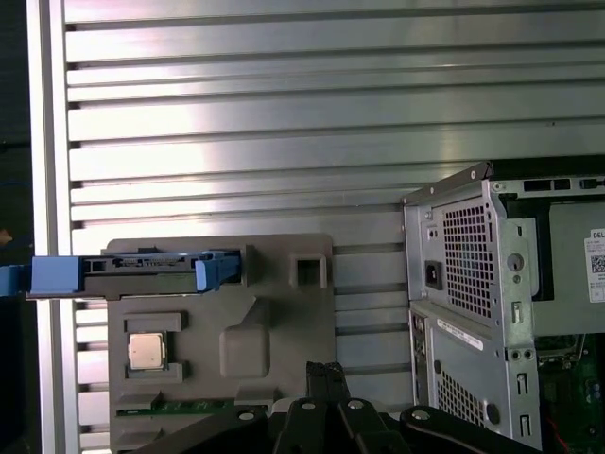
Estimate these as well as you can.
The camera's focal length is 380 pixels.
Depth comparison of the point at (398, 315) and the disk seen at (143, 269): the farther is the point at (398, 315).
Along the camera's viewing axis, the point at (505, 346) is 19.7cm out.
Along the camera's viewing axis, the point at (130, 288) is 21.0cm out.
The depth of the point at (592, 209) is 21.4cm.
The picture puts the point at (588, 375) at a depth of 35.2cm.
